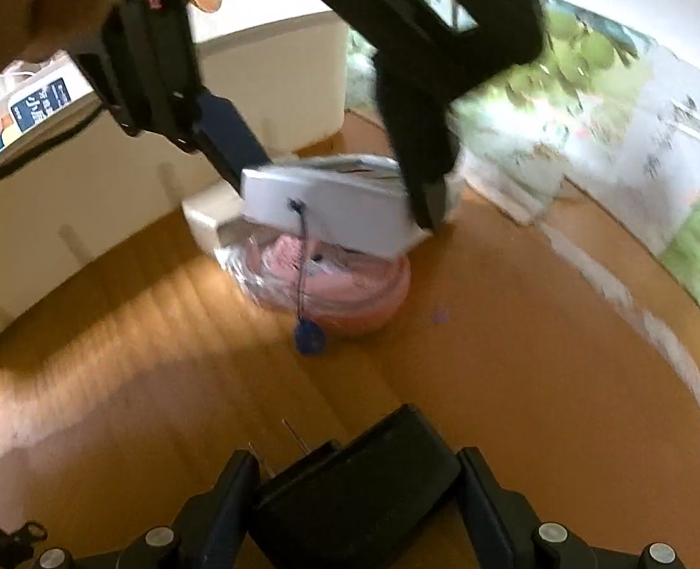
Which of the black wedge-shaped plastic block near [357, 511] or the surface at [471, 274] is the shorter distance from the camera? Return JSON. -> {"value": "black wedge-shaped plastic block near [357, 511]"}
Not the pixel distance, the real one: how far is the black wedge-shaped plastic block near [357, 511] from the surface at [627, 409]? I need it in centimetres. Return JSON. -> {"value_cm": 13.3}
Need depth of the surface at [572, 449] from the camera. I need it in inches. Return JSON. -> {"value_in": 5.1}
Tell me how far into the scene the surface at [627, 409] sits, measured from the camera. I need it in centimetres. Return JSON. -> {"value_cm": 13.9}
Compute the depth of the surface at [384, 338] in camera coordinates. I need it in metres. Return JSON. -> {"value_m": 0.158}
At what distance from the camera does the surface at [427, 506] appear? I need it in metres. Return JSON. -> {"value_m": 0.091}
